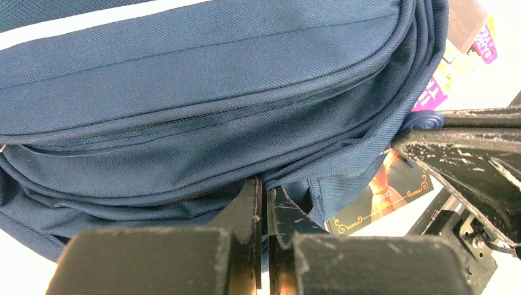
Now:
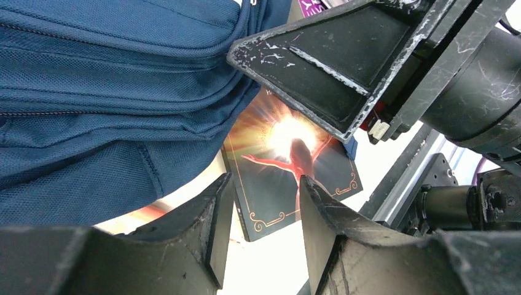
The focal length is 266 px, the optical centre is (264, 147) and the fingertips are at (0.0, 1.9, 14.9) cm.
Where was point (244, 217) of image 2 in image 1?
[330, 223]
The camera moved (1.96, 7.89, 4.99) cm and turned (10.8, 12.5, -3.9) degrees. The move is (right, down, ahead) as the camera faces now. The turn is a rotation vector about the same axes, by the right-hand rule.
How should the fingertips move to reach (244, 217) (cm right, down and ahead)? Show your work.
Same point in image 1: (330, 223)
Lens distortion: small
Without the rotation = (330, 223) rotated by (-10.8, -12.5, 3.9) degrees = (266, 281)
Parallax in y = 281 - 217 = 64 px
Pixels from centre = 281 - 147 = 134 px
Depth = (focal length * move down - pixels from centre * move ahead) / parallax = (266 * 7.89 - 134 * 4.99) / 64 = (2098.74 - 668.66) / 64 = 1430.08 / 64 = 22.3 cm
Right of the camera = (x - centre x) * depth / focal length = (244 - 264) * 22.3 / 266 = -1.7 cm
Down from the camera = (y - centre y) * depth / focal length = (217 - 147) * 22.3 / 266 = 5.9 cm
Offset = (right, down, depth) - fingertips = (-1.7, 5.9, 22.3) - (0.0, 1.9, 14.9) = (-1.7, 4.0, 7.4) cm
Would the fingertips close on that exact spot? no
